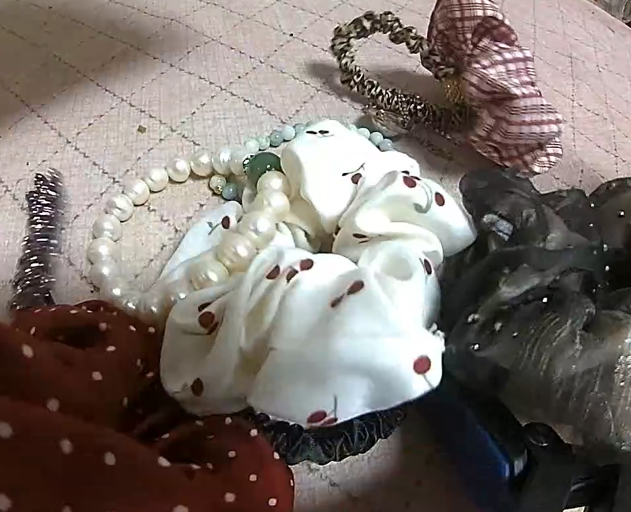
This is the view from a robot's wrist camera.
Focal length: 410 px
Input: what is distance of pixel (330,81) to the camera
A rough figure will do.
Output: 186 mm
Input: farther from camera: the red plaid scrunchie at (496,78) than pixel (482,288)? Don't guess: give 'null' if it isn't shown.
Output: Yes
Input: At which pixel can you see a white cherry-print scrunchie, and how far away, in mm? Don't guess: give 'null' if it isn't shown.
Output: (310,290), 72 mm
